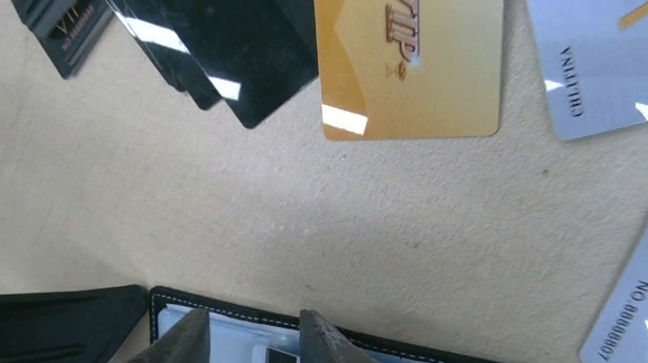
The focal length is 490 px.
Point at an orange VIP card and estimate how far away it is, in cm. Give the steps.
Pixel: (409, 17)
Edge pixels: (318, 51), (500, 51)
Apparent span = 500 - 318 = 182 px
Real span ~ 5.4 cm
Distance = focal length * real span / apparent span = 490 * 5.4 / 182 = 14.5 cm
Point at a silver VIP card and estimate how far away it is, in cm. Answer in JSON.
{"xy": [627, 17], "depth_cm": 11.7}
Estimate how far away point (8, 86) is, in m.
0.246
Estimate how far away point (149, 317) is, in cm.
22.0
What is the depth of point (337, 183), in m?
0.166
